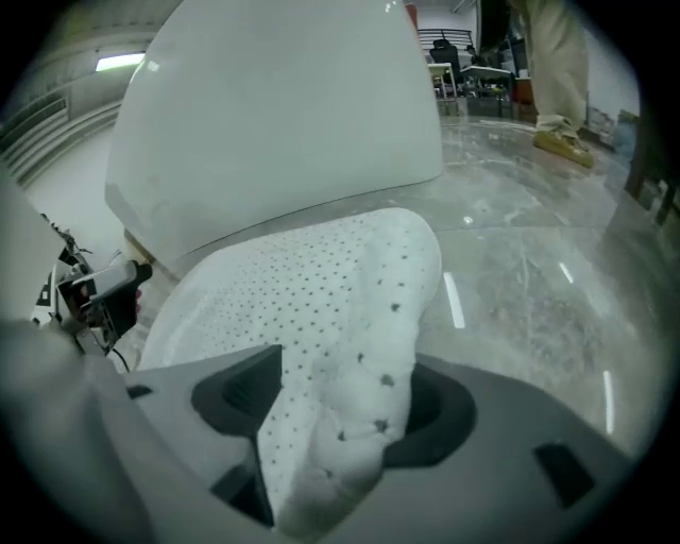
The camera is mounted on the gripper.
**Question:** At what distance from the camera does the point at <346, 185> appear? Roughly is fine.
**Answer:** It's about 29 centimetres away.

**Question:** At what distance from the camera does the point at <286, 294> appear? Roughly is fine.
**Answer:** It's about 15 centimetres away.

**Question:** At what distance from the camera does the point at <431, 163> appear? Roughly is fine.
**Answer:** It's about 23 centimetres away.

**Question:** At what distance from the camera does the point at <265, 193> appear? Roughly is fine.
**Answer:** It's about 33 centimetres away.

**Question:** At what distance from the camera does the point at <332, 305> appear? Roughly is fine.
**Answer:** It's about 13 centimetres away.

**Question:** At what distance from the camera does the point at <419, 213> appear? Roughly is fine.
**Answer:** It's about 20 centimetres away.

